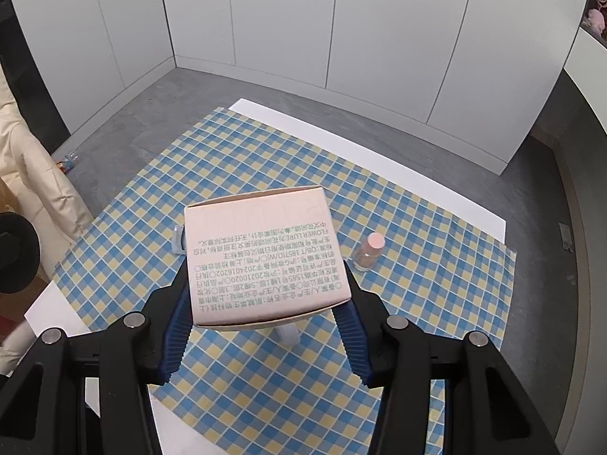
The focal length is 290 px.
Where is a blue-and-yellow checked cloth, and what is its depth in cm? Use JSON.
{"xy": [293, 413], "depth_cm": 23.6}
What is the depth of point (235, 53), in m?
1.303
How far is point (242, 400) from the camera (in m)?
0.247
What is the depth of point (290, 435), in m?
0.220
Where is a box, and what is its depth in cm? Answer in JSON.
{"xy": [265, 262], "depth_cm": 9.1}
